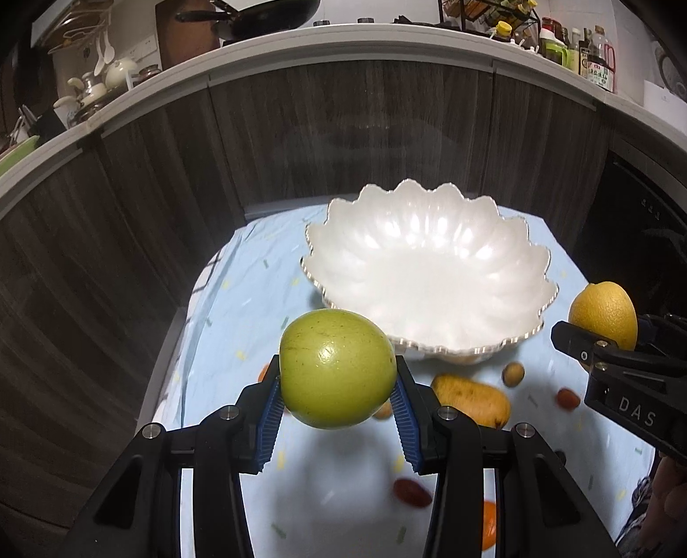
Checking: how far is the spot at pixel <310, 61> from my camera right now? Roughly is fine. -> 388 millimeters
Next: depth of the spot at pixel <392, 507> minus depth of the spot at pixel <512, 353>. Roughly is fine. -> -87 millimeters
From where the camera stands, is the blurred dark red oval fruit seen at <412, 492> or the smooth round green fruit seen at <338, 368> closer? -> the smooth round green fruit
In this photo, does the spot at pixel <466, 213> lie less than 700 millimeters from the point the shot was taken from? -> yes
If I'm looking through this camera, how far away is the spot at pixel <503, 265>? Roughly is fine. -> 307 millimeters
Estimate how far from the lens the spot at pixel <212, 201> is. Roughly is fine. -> 590 millimeters
